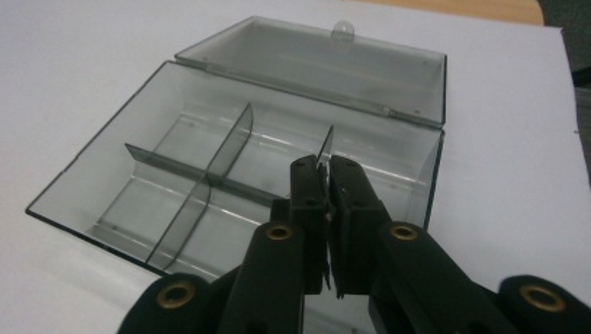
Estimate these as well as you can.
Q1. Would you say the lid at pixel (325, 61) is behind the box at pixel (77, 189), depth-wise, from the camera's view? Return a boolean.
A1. true

